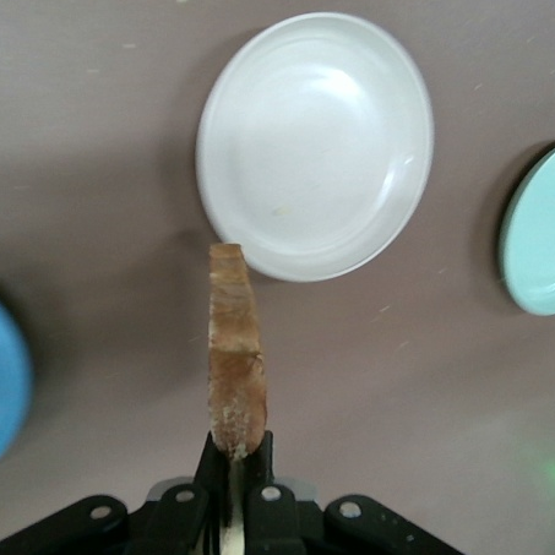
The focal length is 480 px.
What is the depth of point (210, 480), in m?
0.13
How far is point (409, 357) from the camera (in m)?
0.52
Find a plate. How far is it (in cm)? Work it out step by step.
Position in the image: (315, 141)
Edge pixels: (315, 14), (315, 279)
Span in pixels = 279 - 14 = 265 px
Real span ≈ 20.1 cm
Distance = focal length × real span / span in pixels = 480 × 20.1 / 265 = 36.4 cm
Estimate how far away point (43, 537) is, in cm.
10.0
